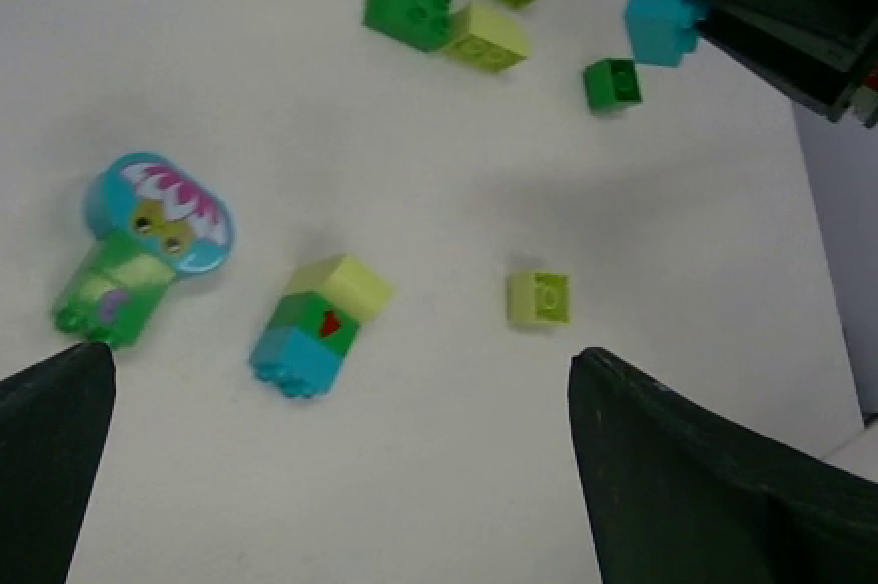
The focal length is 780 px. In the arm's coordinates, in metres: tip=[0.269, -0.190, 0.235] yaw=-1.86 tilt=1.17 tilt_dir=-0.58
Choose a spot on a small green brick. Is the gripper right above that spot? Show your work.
Small green brick: at (613, 86)
Where the gripper would land: (56, 397)
Gap right in the picture: about 0.335 m
Gap up in the picture: about 0.214 m
Picture right, in the arm's axes = (cos(yaw), sin(yaw)) = (cos(-1.86), sin(-1.86)) = (-0.285, -0.958)
Picture up, in the arm's axes = (-sin(yaw), cos(yaw)) = (0.958, -0.285)
Move = gap right * picture right + gap up * picture up = 0.335 * (-0.285, -0.958) + 0.214 * (0.958, -0.285) = (0.110, -0.382) m
Target = tip + move = (0.269, -0.190) + (0.110, -0.382) = (0.379, -0.572) m
Distance to move = sqrt(0.110^2 + (-0.382)^2) = 0.398 m
Lined up (within 0.02 m)? 0.398 >= 0.02, so no
